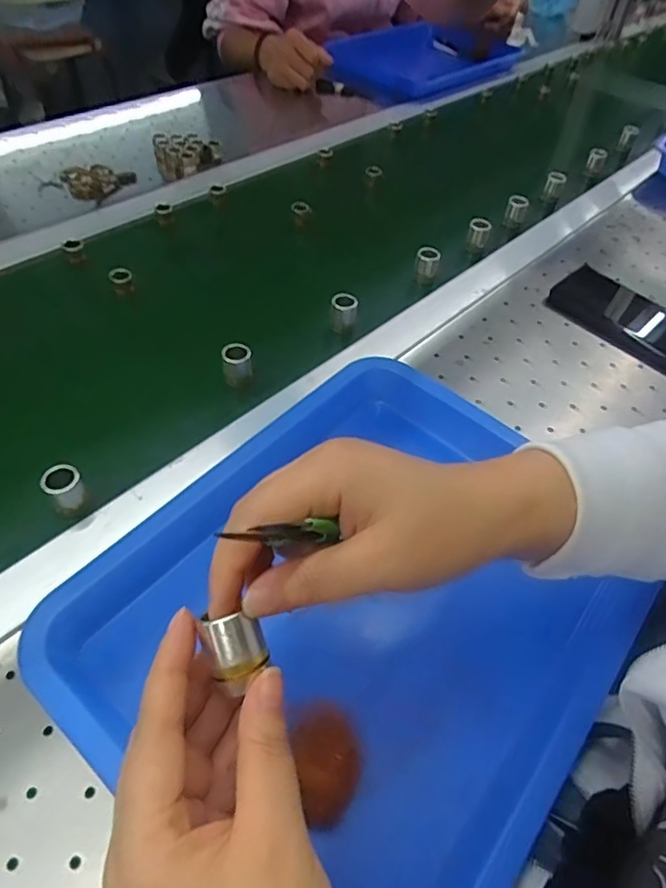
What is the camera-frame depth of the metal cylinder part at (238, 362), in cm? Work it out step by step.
Edge pixels: (236, 342), (236, 387)
Physical size parallel to the image plane ≈ 3.6 cm
Apparent size = 387 − 342 = 45 px
Focal length ≈ 560 px
Distance from the camera = focal length × physical size ÷ apparent size = 560 × 3.6 ÷ 45 = 44.8 cm
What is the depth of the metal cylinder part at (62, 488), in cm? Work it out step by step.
Edge pixels: (47, 469), (82, 507)
Physical size parallel to the image plane ≈ 3.4 cm
Apparent size = √((82 − 47)² + (507 − 469)²) = 52 px
Distance from the camera = focal length × physical size ÷ apparent size = 560 × 3.4 ÷ 52 = 36.6 cm
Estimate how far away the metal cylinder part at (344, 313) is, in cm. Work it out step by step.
Edge pixels: (342, 292), (342, 334)
Physical size parallel to the image plane ≈ 3.8 cm
Apparent size = 334 − 292 = 42 px
Distance from the camera = focal length × physical size ÷ apparent size = 560 × 3.8 ÷ 42 = 50.7 cm
